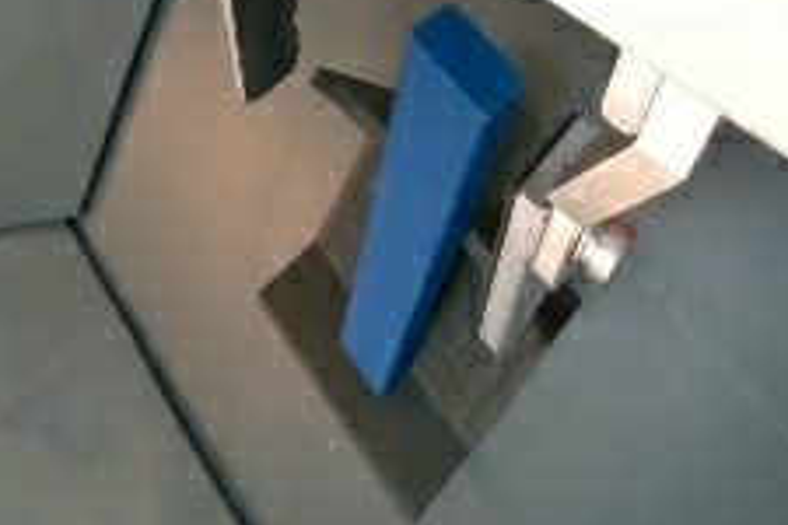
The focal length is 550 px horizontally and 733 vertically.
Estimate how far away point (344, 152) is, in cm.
30.1
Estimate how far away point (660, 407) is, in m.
0.234
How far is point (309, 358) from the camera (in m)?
0.282
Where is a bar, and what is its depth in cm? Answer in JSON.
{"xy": [429, 201], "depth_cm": 18.4}
